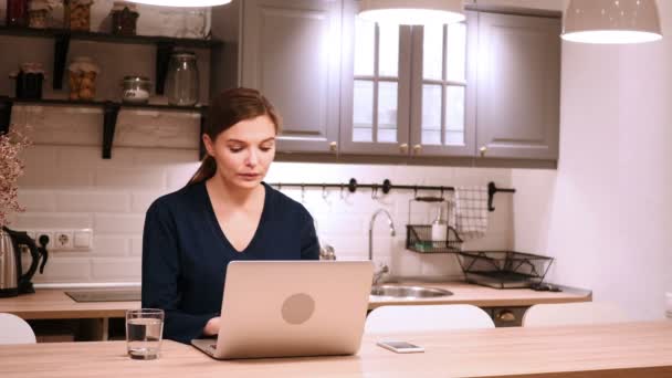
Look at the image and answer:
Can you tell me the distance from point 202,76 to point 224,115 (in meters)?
1.68

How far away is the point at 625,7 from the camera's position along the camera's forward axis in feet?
8.45

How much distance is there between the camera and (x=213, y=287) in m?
2.40

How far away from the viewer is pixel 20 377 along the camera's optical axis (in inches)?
69.9

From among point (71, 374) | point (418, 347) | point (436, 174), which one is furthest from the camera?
point (436, 174)

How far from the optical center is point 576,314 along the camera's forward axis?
3107mm

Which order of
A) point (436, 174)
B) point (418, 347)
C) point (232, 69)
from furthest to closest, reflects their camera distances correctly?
point (436, 174) → point (232, 69) → point (418, 347)

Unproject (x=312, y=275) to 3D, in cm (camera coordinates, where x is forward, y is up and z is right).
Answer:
(197, -18, -5)

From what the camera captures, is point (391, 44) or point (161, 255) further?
point (391, 44)

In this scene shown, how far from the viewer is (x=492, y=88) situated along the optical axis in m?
4.18

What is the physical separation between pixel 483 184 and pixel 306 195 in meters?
0.93

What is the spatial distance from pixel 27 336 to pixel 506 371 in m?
1.26

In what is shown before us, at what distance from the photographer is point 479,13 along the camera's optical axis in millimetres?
4156

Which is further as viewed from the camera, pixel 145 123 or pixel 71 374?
pixel 145 123

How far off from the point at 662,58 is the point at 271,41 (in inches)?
61.1

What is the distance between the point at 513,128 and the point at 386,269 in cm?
85

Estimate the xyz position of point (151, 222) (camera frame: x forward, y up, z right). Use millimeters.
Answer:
(2387, -86, -467)

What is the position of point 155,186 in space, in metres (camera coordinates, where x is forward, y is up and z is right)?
(3.99, 0.01, -0.77)

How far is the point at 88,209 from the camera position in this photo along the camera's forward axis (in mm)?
3896

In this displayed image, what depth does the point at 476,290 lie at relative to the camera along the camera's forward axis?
13.5 feet

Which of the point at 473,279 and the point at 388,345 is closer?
the point at 388,345

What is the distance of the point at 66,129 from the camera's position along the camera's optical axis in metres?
3.86

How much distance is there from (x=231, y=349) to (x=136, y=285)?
2.02 metres
